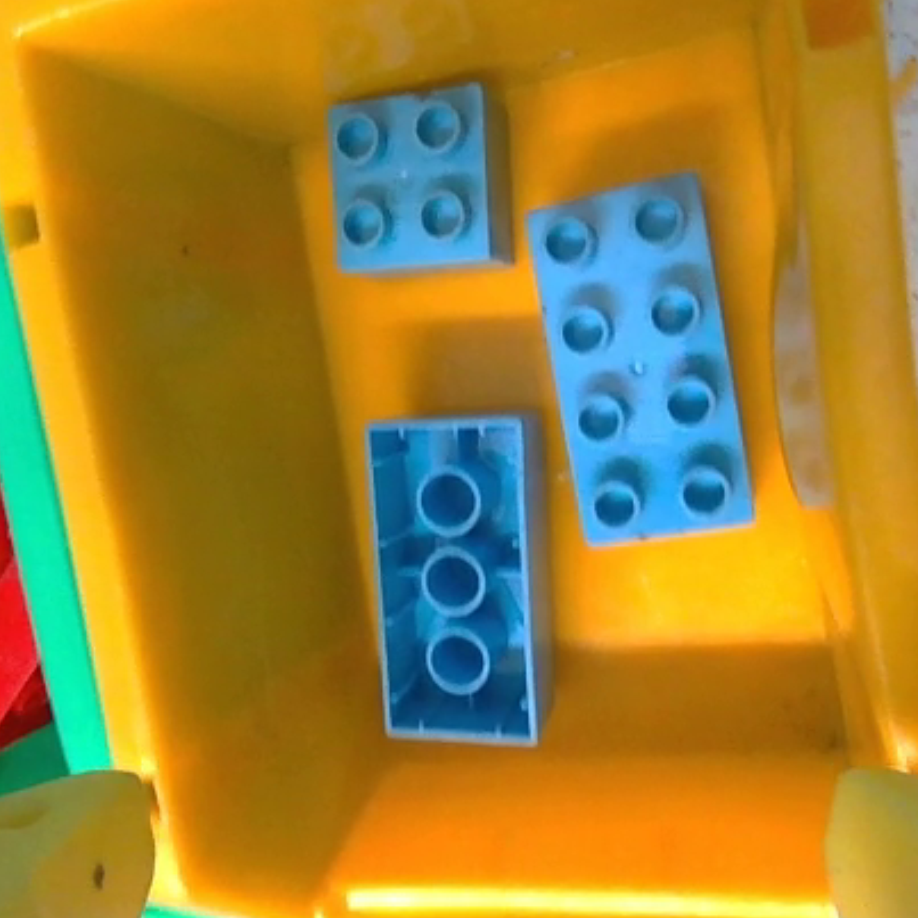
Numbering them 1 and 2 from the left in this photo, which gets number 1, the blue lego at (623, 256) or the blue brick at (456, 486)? The blue brick
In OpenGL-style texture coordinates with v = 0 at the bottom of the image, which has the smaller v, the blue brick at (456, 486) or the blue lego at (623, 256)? The blue brick
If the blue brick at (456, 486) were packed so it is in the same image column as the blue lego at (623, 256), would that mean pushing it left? No
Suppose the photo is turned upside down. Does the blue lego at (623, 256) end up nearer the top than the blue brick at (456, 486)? No
